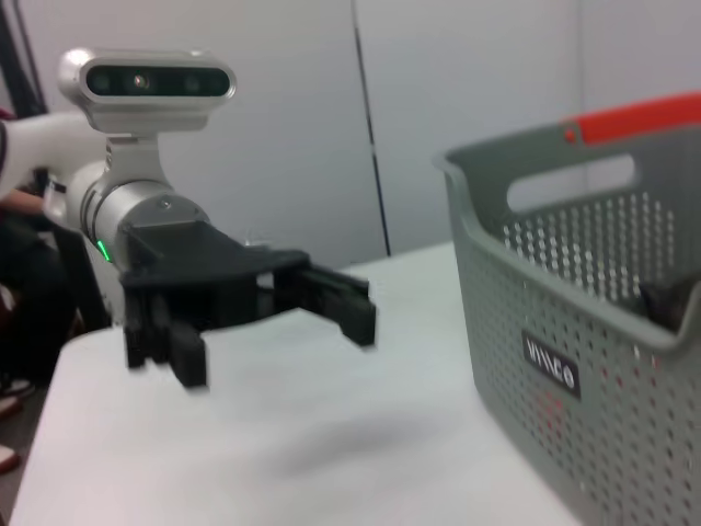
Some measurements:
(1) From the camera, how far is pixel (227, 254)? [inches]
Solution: Roughly 15.9 in.
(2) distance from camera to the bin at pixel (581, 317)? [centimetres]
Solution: Somewhere near 31.6 cm.
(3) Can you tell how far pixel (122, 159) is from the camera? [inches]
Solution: The depth is 18.4 in.
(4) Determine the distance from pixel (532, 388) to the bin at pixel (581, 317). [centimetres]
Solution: Best guess: 8.6 cm.
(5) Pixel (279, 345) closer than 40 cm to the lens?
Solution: Nope
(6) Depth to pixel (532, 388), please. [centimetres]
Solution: It's about 38.8 cm away.
